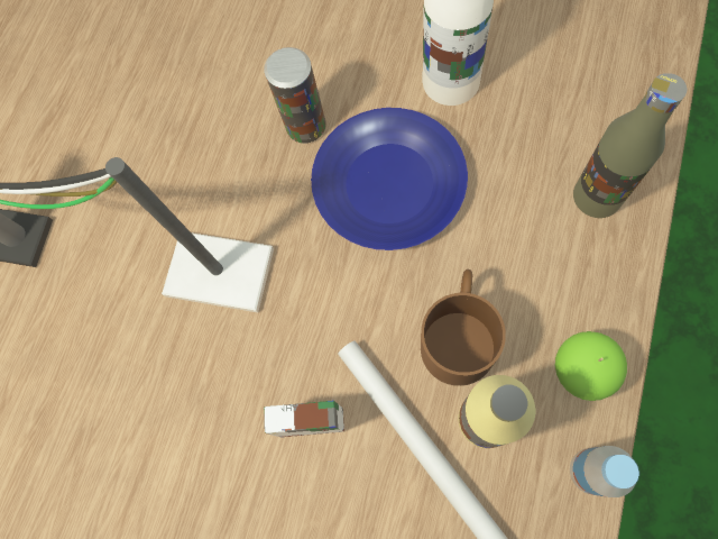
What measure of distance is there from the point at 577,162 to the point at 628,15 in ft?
0.767

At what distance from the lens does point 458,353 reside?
2.390 feet

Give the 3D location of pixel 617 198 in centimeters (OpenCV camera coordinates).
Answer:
(29.1, -8.0, 71.0)

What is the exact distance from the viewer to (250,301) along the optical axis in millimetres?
757

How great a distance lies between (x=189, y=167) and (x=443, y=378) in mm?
426

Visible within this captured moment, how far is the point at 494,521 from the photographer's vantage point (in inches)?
26.03

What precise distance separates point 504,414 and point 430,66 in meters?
0.443

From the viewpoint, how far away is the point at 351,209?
2.596 feet

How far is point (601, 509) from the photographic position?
26.37 inches

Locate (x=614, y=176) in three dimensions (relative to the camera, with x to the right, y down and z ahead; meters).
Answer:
(0.270, -0.098, 0.667)

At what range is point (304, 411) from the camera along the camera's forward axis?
0.644m

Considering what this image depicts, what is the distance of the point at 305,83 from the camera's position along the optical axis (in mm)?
714

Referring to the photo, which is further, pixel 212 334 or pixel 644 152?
pixel 212 334

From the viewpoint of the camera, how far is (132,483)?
0.720m

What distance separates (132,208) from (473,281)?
442 mm

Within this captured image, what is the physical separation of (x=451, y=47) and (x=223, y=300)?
0.393 meters

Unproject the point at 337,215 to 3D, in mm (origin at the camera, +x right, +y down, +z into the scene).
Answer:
(-27, -67, 780)

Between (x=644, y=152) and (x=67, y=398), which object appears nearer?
(x=644, y=152)

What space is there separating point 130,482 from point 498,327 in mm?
444

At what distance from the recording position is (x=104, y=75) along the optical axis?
2.917ft
